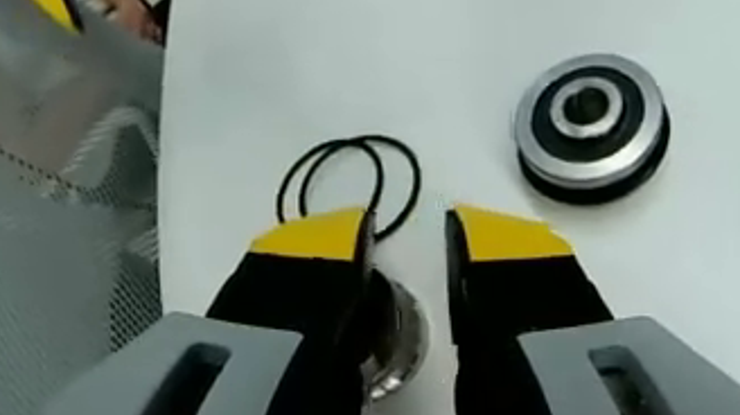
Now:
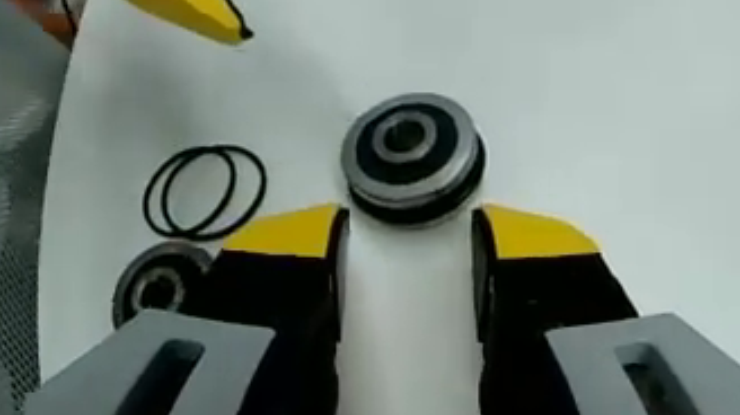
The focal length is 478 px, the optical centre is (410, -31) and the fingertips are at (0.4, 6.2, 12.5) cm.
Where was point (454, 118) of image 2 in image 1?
[638, 83]
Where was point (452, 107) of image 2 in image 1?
[634, 70]
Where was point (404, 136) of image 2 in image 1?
[587, 106]
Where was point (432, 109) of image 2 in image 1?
[613, 73]
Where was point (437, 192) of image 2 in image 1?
[624, 169]
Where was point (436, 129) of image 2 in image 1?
[621, 97]
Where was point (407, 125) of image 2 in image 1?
[588, 93]
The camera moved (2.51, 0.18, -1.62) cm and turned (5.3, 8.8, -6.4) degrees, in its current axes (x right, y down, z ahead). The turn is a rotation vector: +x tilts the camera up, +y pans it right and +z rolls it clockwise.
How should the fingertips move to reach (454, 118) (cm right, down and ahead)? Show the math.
In image 1: (638, 83)
Lens distortion: too large to triangulate
Estimated depth ≈ 14.0 cm
Right of the camera = (x − centre x) × depth ÷ focal length = (454 − 410) × 14.0 ÷ 478 = 1.3 cm
Down from the camera = (y − centre y) × depth ÷ focal length = (118 − (-31)) × 14.0 ÷ 478 = 4.4 cm
From the fingertips = (right, down, depth) − fingertips = (1.3, 4.4, 14.0) − (0.4, 6.2, 12.5) = (0.9, -1.8, 1.5) cm
Between the fingers? maybe
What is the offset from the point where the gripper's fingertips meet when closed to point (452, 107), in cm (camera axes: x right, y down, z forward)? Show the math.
In image 1: (634, 70)
Lens distortion: too large to triangulate
Estimated depth ≈ 14.4 cm
Right of the camera = (x − centre x) × depth ÷ focal length = (452 − 410) × 14.4 ÷ 478 = 1.3 cm
Down from the camera = (y − centre y) × depth ÷ focal length = (107 − (-31)) × 14.4 ÷ 478 = 4.2 cm
From the fingertips = (right, down, depth) − fingertips = (1.3, 4.2, 14.4) − (0.4, 6.2, 12.5) = (0.9, -2.0, 1.9) cm
Between the fingers? no
